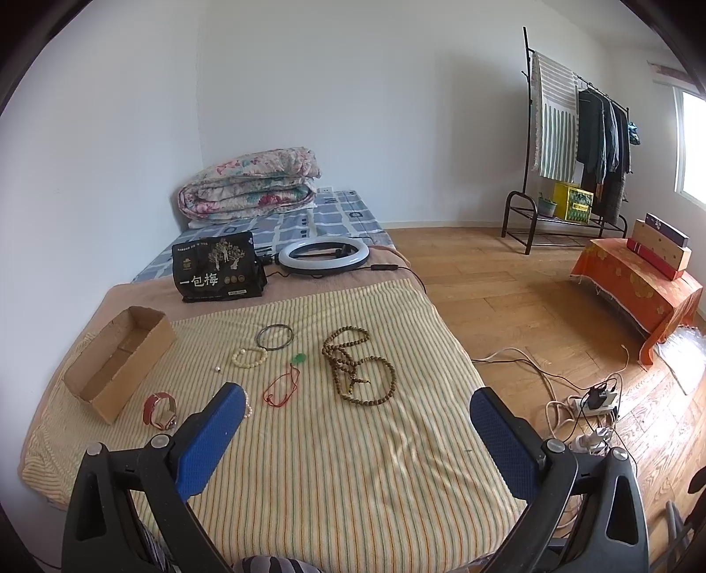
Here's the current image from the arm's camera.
Prompt: what is distance between point (252, 220) and point (438, 109)
(in mm) No need to be exact.
Response: 1435 millimeters.

Prompt: Does point (578, 316) fall at a range of less than 2000 millimeters from the camera? (yes/no)
Response: Yes.

Prompt: How much distance separates the camera from point (252, 220)? (in mm) No need to be exact.
Response: 1234 millimeters.

